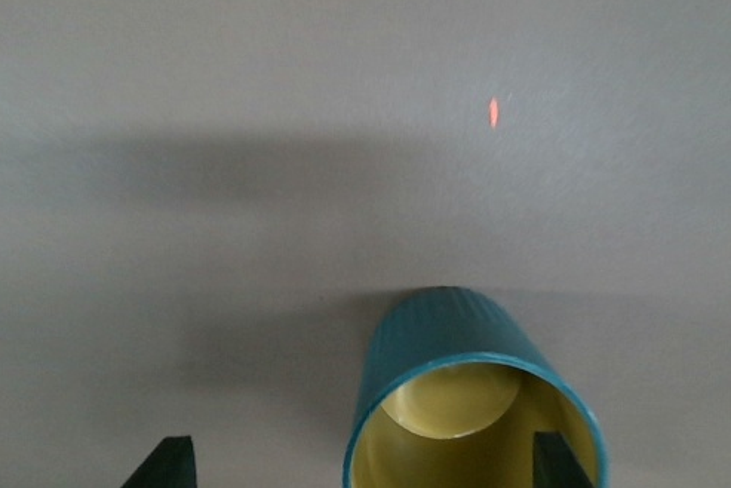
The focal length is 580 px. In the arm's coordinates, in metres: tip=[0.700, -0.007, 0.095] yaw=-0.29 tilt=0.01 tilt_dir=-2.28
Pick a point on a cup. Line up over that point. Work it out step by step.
Cup: pixel (436, 358)
Where the gripper would land: (366, 428)
Error right in the picture ≈ 0.021 m
Error up in the picture ≈ 0.020 m
Picture right, in the arm's axes = (cos(yaw), sin(yaw)) = (cos(-0.29), sin(-0.29)) = (0.958, -0.286)
Picture up, in the arm's axes = (-sin(yaw), cos(yaw)) = (0.286, 0.958)
Move = error right * picture right + error up * picture up = 0.021 * (0.958, -0.286) + 0.020 * (0.286, 0.958) = (0.026, 0.013) m
New position = tip + move = (0.700, -0.007) + (0.026, 0.013) = (0.726, 0.006) m
Length of the move = sqrt(0.026^2 + 0.013^2) = 0.029 m
Lined up already (within 0.02 m)? 0.029 >= 0.02, so no
